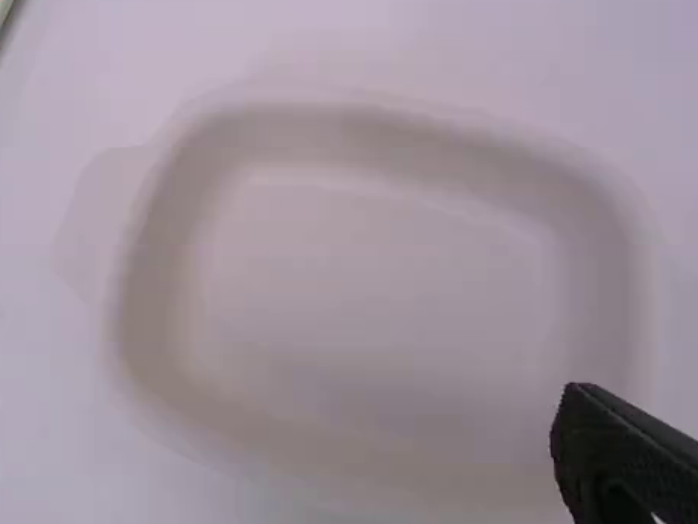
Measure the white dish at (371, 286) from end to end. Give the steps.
Actual span ≈ 18.3 cm
Edge pixels: (127, 255), (651, 360)
Span in pixels = √((651 - 127)² + (360 - 255)²) = 534 px
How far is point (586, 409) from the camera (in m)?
0.086
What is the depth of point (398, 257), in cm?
24.9
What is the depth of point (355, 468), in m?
0.219
